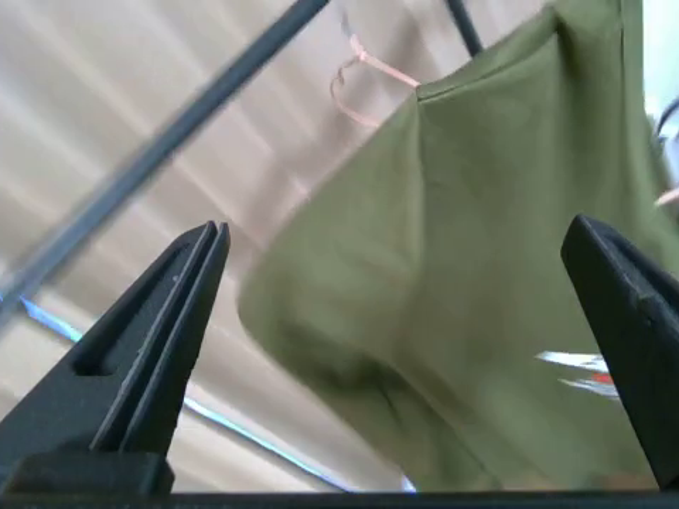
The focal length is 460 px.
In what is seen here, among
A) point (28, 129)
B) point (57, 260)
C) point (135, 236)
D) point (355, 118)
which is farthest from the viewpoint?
point (355, 118)

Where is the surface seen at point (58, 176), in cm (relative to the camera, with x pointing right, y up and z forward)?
(-34.4, 9.7, 57.8)

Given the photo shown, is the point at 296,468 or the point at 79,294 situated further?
the point at 296,468

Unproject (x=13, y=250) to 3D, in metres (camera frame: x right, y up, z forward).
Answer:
(-0.389, 0.004, 0.565)

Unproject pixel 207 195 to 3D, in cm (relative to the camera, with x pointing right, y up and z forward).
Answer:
(-20.6, 9.3, 72.9)

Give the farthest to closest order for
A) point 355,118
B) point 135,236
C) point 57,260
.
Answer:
point 355,118, point 135,236, point 57,260

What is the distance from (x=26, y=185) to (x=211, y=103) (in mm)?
321

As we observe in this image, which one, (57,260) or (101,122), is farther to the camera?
(101,122)

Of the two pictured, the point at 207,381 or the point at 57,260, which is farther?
the point at 207,381

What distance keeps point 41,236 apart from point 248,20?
40.6 centimetres

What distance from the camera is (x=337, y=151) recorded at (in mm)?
846

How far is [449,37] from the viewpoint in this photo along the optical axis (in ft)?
2.91

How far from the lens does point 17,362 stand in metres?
0.61

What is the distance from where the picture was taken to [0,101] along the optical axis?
520 millimetres

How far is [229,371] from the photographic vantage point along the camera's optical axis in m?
0.81

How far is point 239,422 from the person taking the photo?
795 mm

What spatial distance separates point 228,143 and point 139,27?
0.18 m

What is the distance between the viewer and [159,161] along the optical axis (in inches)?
15.47

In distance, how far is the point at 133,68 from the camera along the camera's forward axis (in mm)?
598

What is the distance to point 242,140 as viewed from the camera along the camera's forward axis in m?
0.69

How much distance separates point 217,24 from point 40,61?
0.734ft

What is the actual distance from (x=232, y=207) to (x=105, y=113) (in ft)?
0.73

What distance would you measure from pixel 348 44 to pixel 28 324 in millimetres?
615
